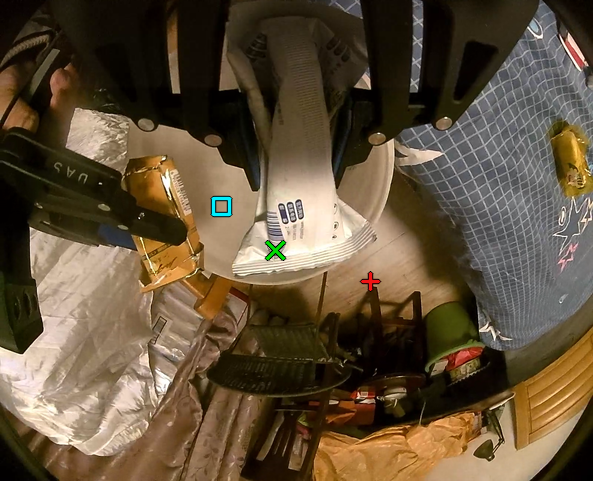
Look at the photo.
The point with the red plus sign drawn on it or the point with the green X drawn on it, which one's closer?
the point with the green X drawn on it
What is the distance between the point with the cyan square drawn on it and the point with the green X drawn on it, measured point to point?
around 0.217 m
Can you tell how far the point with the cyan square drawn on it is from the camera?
around 0.305 m
